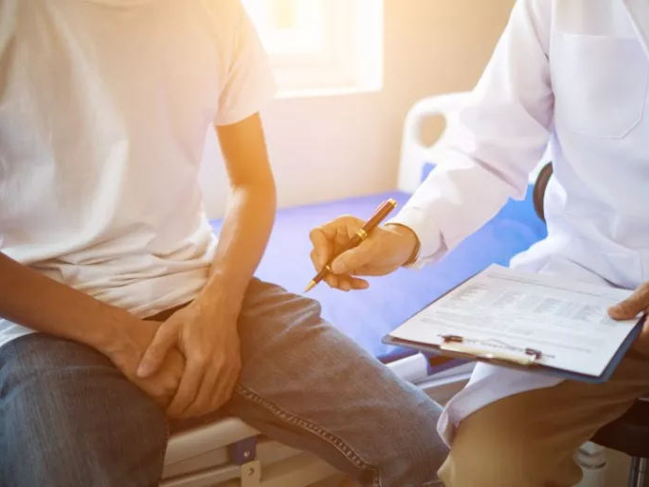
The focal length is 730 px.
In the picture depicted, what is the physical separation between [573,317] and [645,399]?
0.52 ft

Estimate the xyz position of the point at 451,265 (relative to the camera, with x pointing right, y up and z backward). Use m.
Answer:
(0.25, -0.04, -1.45)

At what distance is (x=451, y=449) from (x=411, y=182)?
115 cm

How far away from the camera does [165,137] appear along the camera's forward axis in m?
0.93

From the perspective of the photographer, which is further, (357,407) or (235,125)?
(235,125)

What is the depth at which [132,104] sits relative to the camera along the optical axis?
0.89m

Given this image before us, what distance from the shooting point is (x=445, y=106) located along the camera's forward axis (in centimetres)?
181

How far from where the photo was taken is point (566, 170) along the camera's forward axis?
101 centimetres

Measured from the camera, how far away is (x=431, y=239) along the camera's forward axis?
97 cm

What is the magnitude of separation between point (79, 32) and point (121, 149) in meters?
0.14

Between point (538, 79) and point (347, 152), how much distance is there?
3.03 feet

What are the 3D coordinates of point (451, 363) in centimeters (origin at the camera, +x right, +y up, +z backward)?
(20, -19, -116)

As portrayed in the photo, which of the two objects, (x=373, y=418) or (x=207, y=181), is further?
(x=207, y=181)

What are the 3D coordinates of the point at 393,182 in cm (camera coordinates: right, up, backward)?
(19, 17, -202)

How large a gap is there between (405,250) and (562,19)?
0.37 m

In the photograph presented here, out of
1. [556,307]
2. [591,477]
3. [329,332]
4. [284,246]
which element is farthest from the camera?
[284,246]

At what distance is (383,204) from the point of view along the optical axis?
915mm

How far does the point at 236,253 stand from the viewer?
977mm

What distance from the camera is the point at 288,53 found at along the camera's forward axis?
1926mm

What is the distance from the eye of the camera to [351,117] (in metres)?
1.88

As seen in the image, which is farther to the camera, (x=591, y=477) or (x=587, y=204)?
(x=591, y=477)

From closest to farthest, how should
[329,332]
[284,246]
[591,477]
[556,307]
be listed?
[556,307]
[329,332]
[591,477]
[284,246]

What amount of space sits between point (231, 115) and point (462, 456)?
21.6 inches
